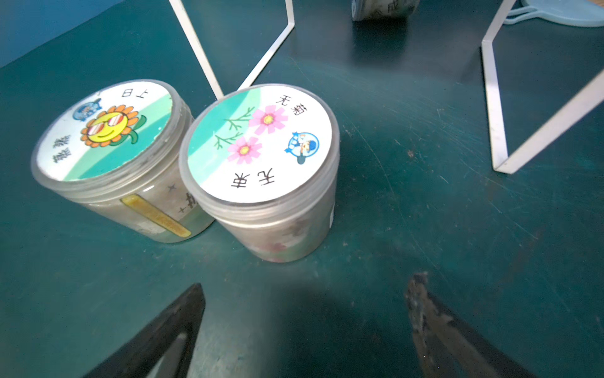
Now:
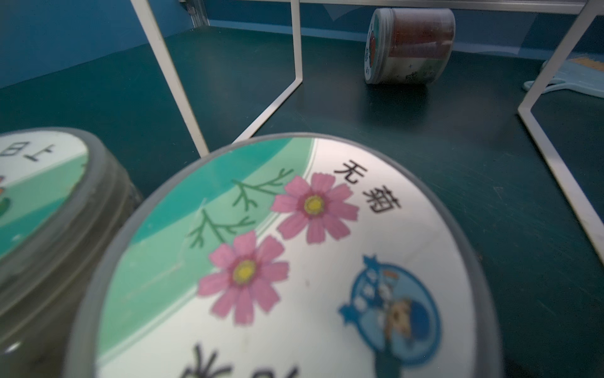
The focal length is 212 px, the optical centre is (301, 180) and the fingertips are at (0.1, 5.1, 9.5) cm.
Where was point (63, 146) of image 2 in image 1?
[152, 89]
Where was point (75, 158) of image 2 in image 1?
[164, 95]
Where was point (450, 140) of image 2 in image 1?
[416, 74]
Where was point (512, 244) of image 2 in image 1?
[436, 146]
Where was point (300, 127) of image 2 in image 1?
[293, 71]
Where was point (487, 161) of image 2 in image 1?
[438, 90]
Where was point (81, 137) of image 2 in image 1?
[160, 84]
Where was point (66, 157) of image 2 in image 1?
[159, 95]
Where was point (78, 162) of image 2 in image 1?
[166, 97]
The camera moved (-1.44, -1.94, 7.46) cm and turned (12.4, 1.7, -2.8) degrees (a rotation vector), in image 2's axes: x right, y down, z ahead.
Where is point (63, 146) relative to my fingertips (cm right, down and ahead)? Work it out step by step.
Match in image 1: (152, 89)
Lens distortion: small
Corrected for the turn = (152, 89) rotated by (-12.4, -1.7, 2.8) degrees = (156, 131)
Disparity in x = 156 − 63 = 93 px
Pixels from centre = 156 − 301 = -145 px
Depth = (focal length × move right − pixels from centre × move ahead) / disparity = (212 × (-1.44) − (-145) × 7.46) / 93 = (-305.28 − (-1081.7)) / 93 = 776.42 / 93 = 8.3 cm
Right of the camera = (x − centre x) × depth / focal length = (63 − 301) × 8.3 / 212 = -9.3 cm
Down from the camera = (y − centre y) × depth / focal length = (146 − 180) × 8.3 / 212 = -1.3 cm
From the fingertips = (right, down, depth) − fingertips = (-9.3, -1.3, 8.3) − (0.1, 5.1, 9.5) = (-9.4, -6.4, -1.2) cm
If I closed now, would that point be between the fingertips? no
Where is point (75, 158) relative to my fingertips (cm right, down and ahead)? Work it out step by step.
Match in image 1: (164, 95)
Lens distortion: small
Corrected for the turn = (164, 95) rotated by (-12.4, -1.7, 2.8) degrees = (167, 137)
Disparity in x = 167 − 75 = 92 px
Pixels from centre = 167 − 301 = -134 px
Depth = (focal length × move right − pixels from centre × move ahead) / disparity = (212 × (-1.44) − (-134) × 7.46) / 92 = (-305.28 − (-999.64)) / 92 = 694.36 / 92 = 7.5 cm
Right of the camera = (x − centre x) × depth / focal length = (75 − 301) × 7.5 / 212 = -8.0 cm
Down from the camera = (y − centre y) × depth / focal length = (158 − 180) × 7.5 / 212 = -0.8 cm
From the fingertips = (right, down, depth) − fingertips = (-8.0, -0.8, 7.5) − (0.1, 5.1, 9.5) = (-8.1, -5.9, -2.0) cm
If I closed now, would that point be between the fingertips? no
